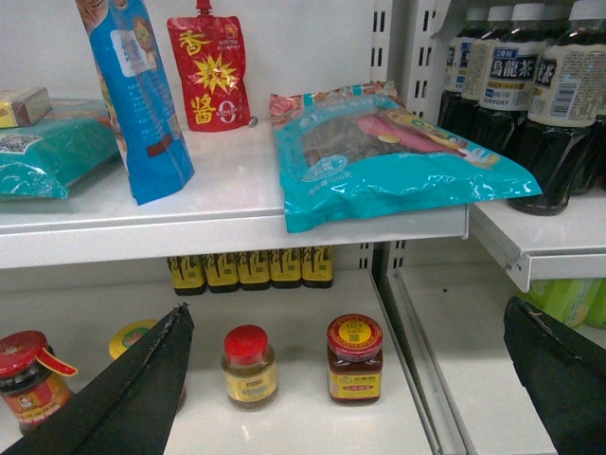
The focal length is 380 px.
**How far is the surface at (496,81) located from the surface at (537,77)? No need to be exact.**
The distance separating the surface at (496,81) and the surface at (537,77) is roughly 5 centimeters.

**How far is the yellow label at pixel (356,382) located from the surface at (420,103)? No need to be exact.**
The distance separating the yellow label at pixel (356,382) and the surface at (420,103) is roughly 46 centimeters.

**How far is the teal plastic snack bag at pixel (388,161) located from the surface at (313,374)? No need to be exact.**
The distance separating the teal plastic snack bag at pixel (388,161) and the surface at (313,374) is roughly 36 centimeters.

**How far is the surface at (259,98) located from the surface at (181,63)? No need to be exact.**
The distance separating the surface at (259,98) and the surface at (181,63) is roughly 13 centimeters.

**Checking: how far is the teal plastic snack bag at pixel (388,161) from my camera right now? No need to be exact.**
The distance between the camera and the teal plastic snack bag at pixel (388,161) comes out to 31 centimeters.

